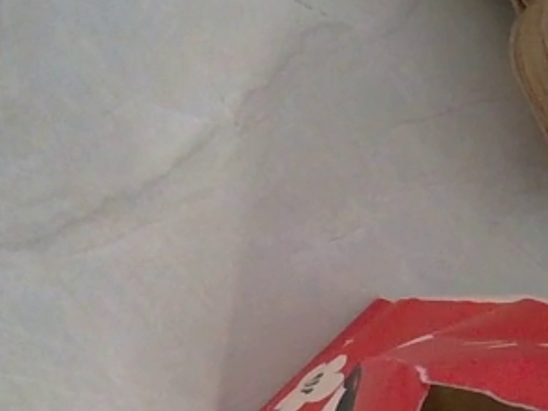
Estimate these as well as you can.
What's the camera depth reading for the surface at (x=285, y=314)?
13.3 in
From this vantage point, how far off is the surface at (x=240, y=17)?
14.3 in
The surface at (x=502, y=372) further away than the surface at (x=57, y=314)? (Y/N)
N
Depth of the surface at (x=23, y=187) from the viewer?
13.3 in
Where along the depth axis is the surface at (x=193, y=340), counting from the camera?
13.1 in
